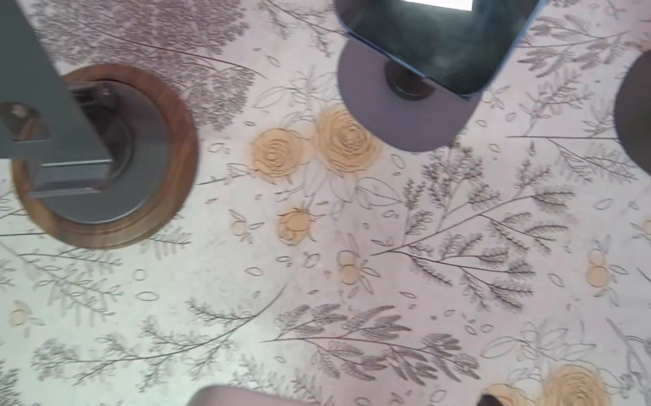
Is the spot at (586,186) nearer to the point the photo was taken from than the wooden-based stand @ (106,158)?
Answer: nope
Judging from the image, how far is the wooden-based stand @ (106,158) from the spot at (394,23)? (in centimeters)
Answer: The distance separating the wooden-based stand @ (106,158) and the spot at (394,23) is roughly 12.0 centimetres.
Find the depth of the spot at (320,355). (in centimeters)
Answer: The scene depth at the spot at (320,355) is 18.1 centimetres.
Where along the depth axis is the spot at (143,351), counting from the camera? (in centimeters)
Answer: The range from the camera to the spot at (143,351) is 18.3 centimetres.
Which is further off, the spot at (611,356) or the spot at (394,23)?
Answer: When the spot at (611,356) and the spot at (394,23) are compared by camera distance, the farther is the spot at (611,356).
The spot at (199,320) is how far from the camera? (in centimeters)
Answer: The spot at (199,320) is at a depth of 18.5 centimetres.
